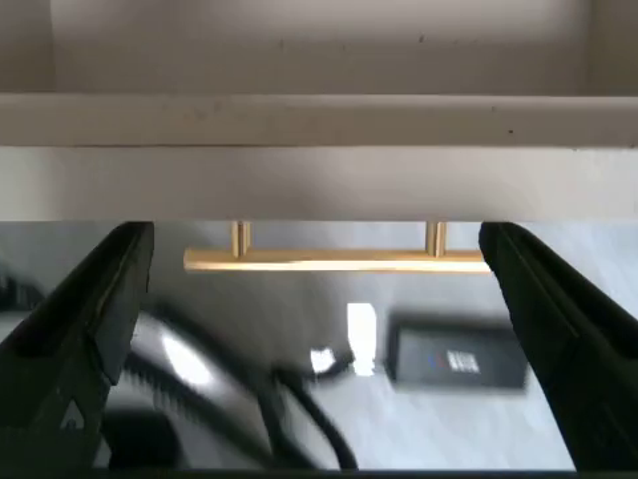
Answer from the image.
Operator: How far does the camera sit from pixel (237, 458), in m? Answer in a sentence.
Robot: Measured from the camera, pixel (237, 458) is 0.405 m away.
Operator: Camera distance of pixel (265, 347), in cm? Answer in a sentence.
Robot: Looking through the camera, pixel (265, 347) is about 63.0 cm away.
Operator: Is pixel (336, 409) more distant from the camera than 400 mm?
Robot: Yes
